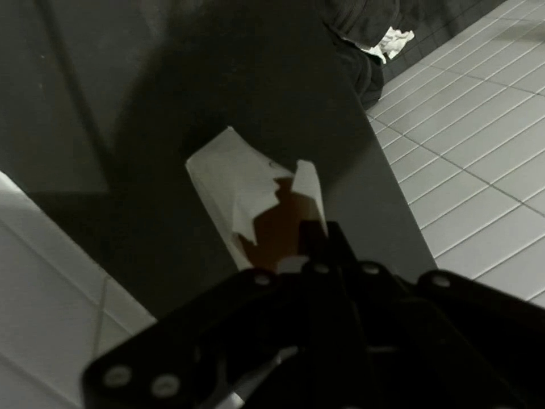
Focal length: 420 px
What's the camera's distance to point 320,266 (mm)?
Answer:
Approx. 129 mm.
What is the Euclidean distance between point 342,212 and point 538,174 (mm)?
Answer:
Approx. 604 mm.
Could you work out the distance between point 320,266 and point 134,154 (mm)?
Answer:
Approx. 164 mm.
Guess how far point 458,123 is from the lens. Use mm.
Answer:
Approx. 964 mm.
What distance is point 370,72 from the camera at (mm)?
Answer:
Approx. 1163 mm.
